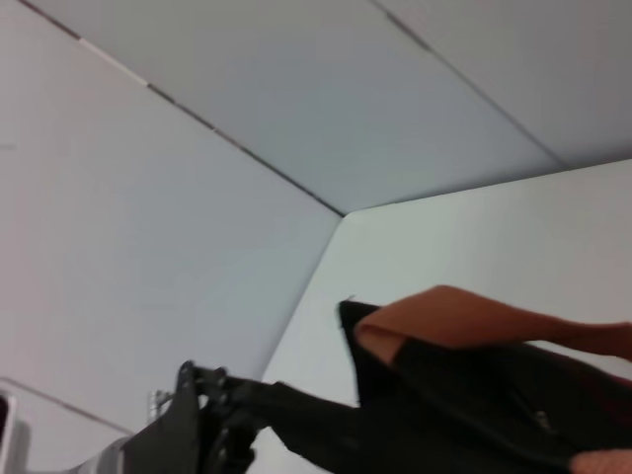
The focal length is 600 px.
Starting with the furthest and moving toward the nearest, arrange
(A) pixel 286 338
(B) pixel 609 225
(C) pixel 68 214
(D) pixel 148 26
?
(A) pixel 286 338
(C) pixel 68 214
(D) pixel 148 26
(B) pixel 609 225

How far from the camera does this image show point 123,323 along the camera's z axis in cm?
76.9

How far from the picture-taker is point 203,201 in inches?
32.50

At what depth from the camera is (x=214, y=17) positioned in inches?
22.87

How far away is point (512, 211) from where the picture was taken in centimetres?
57.6

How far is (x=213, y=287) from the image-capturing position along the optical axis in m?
0.827

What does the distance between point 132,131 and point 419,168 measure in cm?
37.8

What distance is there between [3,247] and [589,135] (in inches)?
25.18

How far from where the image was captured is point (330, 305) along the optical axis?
0.787 metres

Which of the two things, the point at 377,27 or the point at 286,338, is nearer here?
the point at 377,27

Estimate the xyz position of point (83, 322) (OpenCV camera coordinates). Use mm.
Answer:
(-297, 104, 747)

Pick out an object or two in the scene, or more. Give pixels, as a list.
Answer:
- orange handle (463, 320)

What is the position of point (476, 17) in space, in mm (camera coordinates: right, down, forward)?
(110, -158, 431)

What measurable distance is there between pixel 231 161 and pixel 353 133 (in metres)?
0.240

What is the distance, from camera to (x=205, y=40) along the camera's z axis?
62.9 cm

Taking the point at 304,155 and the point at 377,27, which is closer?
the point at 377,27

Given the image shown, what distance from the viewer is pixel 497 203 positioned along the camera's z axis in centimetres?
60.3

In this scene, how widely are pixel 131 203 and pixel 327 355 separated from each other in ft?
1.054
